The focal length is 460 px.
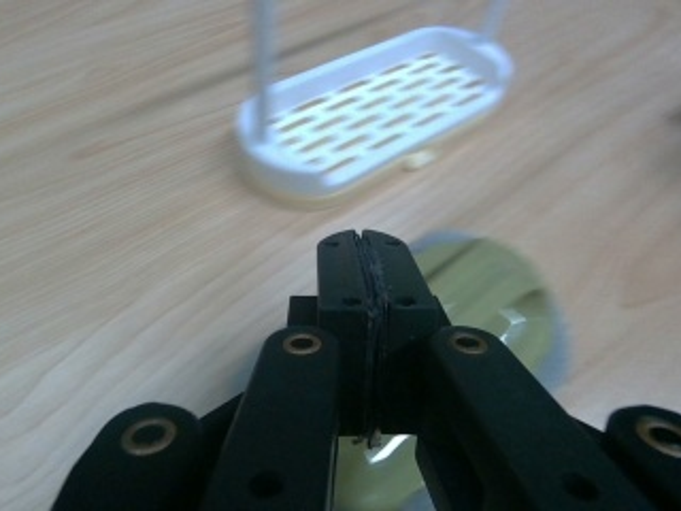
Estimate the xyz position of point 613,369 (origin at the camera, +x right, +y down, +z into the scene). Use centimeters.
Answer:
(11.4, 4.8, 19.8)

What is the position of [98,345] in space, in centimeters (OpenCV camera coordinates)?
(-9.6, 3.6, 17.7)

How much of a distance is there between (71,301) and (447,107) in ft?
0.700

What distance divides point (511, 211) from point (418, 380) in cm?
18.0

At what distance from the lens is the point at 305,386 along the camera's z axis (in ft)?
0.211

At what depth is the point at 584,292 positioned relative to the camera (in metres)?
0.218

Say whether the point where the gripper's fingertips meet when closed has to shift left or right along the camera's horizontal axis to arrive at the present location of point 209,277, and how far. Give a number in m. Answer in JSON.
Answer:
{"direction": "left", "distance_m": 0.061}

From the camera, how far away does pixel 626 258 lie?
0.763ft

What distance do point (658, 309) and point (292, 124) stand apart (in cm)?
19.5

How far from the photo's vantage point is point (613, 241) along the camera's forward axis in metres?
0.237

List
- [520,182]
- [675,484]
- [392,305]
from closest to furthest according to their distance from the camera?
[675,484] → [392,305] → [520,182]

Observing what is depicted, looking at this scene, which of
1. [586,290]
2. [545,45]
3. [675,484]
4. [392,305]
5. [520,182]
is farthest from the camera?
[545,45]

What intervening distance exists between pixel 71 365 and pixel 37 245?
6.3 cm

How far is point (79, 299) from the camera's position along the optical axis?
187 millimetres

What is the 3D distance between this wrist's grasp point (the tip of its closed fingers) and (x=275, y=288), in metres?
0.093

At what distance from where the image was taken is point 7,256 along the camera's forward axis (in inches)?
7.62

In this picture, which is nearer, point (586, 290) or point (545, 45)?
point (586, 290)

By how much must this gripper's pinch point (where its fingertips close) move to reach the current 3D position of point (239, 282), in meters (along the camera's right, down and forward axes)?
(-0.048, 0.004, 0.086)

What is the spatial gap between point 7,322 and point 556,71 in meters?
0.347

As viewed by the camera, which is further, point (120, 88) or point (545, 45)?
point (545, 45)

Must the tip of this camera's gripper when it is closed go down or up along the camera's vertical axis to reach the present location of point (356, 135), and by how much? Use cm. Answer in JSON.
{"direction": "up", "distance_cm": 7.0}

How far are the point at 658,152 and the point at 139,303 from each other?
298 millimetres

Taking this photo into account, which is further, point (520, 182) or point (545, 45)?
point (545, 45)

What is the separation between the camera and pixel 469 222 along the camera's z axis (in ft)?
0.766

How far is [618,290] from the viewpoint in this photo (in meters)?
0.221

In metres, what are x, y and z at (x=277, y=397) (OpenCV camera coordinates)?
(-0.009, 0.019, 0.062)

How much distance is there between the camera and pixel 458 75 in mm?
277
